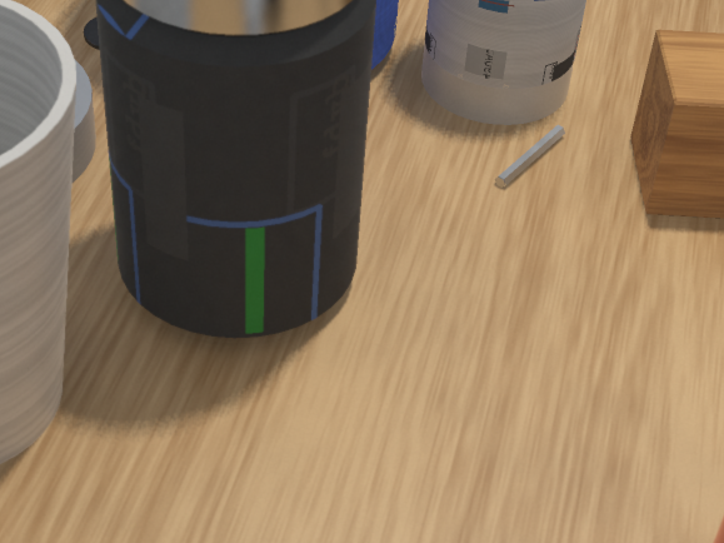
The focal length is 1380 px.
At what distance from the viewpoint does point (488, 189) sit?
446mm

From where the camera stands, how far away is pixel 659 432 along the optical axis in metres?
0.375

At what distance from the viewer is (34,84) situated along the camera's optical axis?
0.330m

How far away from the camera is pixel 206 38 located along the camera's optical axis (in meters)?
0.321

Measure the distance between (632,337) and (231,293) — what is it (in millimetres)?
118

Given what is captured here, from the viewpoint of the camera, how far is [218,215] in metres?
0.352

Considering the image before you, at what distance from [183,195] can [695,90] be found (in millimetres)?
163

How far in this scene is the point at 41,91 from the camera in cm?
32.8

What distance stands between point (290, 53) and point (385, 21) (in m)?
0.156

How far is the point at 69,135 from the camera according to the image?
1.002 feet

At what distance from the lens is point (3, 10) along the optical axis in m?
0.325

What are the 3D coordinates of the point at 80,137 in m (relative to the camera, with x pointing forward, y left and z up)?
(0.431, 0.088, 0.042)

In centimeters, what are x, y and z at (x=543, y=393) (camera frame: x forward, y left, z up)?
(38.3, -5.0, -3.4)

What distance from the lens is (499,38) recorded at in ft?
1.469

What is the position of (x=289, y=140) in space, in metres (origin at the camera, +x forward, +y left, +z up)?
(0.340, 0.018, 0.032)
